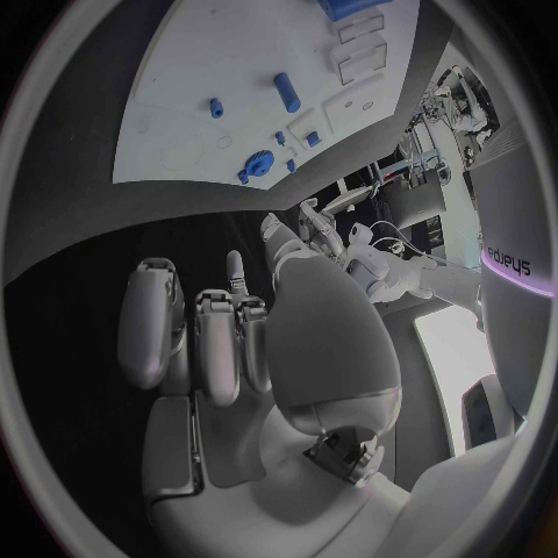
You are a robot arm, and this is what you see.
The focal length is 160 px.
Find the distance between the point at x=179, y=208 and the camera. -> Approximately 11.8 in.
Out of the point at x=315, y=122 and the point at x=280, y=112, which is closer in? -> Pretty sure it's the point at x=280, y=112.
Can you tell me whether the point at x=245, y=134 or the point at x=148, y=219 is closer to the camera? -> That's the point at x=245, y=134.
